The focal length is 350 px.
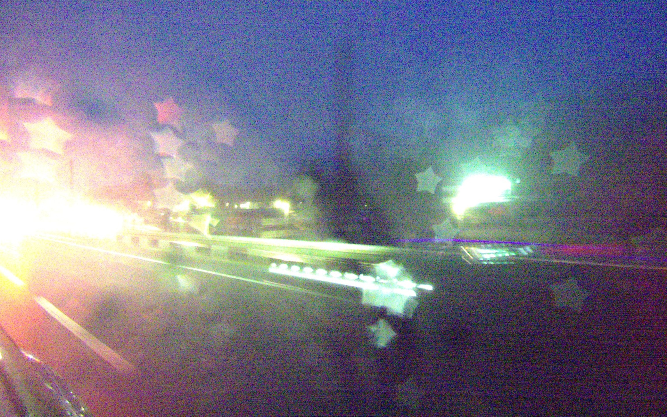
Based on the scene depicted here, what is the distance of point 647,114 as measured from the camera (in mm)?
17776

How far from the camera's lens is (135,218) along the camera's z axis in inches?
2690

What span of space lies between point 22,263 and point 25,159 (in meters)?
10.5

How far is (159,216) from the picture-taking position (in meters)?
58.0

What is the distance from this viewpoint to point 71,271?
30.3ft

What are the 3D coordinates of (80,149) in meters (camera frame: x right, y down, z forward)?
(-2.54, -0.58, 3.56)

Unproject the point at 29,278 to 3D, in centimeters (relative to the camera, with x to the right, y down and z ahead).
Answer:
(-712, 164, 824)

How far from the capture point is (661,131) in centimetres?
1685

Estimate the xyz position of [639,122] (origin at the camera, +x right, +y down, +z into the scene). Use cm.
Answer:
(1624, -432, 1809)

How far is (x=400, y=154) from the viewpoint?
135ft

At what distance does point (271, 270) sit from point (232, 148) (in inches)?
904

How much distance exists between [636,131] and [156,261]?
2349 cm

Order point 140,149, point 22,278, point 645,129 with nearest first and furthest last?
point 140,149
point 22,278
point 645,129

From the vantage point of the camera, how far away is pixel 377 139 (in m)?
16.5

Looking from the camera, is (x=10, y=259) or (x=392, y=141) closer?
(x=10, y=259)

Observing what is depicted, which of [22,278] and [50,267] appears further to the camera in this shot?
[50,267]

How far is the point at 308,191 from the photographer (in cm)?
4949

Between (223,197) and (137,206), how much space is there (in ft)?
108

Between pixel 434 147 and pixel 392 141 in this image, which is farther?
pixel 434 147

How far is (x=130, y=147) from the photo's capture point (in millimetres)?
3314

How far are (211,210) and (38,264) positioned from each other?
116 ft

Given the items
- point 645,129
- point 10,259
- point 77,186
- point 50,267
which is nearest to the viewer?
point 50,267

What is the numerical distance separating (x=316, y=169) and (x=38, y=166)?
48313 millimetres
